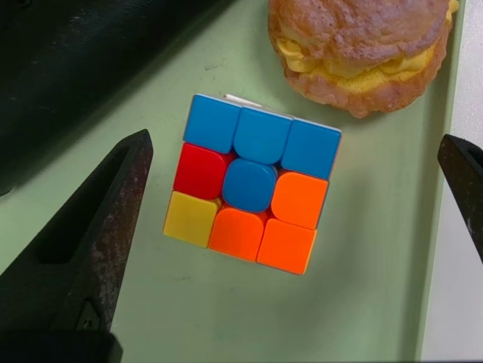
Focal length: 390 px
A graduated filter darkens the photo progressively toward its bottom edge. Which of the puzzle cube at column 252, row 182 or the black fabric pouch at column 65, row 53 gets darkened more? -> the puzzle cube
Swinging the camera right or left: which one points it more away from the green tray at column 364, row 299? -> left
